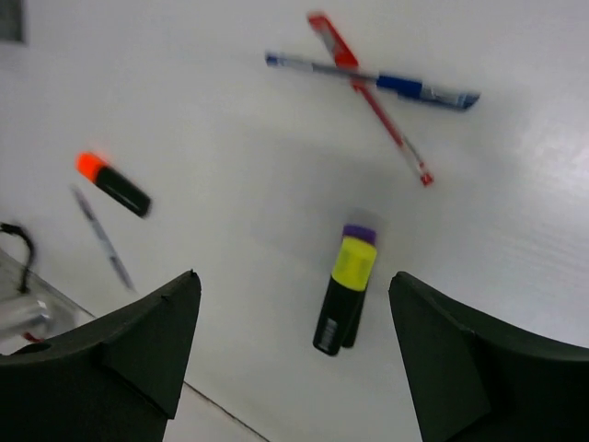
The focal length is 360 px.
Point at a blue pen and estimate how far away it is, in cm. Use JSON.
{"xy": [414, 89], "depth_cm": 23.6}
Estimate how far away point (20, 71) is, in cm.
43.6
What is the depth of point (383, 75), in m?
0.242
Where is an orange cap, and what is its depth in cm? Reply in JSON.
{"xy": [90, 165], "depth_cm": 39.6}
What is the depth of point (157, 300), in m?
0.107
